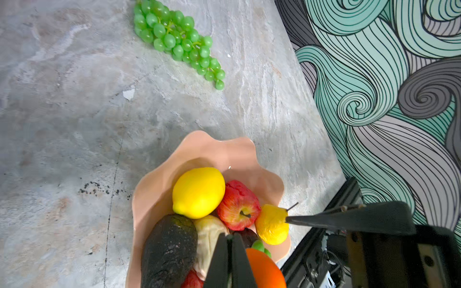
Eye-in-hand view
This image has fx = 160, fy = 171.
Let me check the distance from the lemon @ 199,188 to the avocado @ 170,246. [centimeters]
approx. 6.6 centimeters
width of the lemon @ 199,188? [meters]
approx. 0.070 meters
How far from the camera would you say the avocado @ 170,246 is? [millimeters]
approx. 161 millimeters
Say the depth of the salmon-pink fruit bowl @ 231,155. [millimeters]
approx. 285 millimeters
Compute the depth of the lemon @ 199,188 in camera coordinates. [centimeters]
approx. 20.6 centimeters
